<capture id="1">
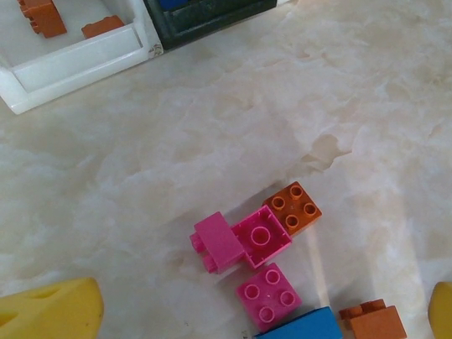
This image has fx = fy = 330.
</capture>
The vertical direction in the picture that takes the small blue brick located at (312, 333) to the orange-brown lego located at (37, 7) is up.
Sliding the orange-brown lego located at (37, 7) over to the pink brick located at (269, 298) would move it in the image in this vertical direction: down.
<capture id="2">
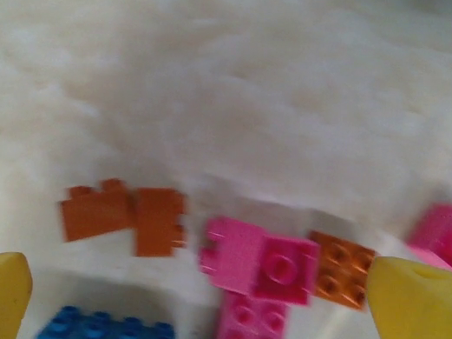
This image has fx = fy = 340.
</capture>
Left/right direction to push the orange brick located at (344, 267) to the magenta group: left.
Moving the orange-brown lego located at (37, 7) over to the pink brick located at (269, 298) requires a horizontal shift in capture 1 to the right.
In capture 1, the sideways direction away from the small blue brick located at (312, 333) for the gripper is left.
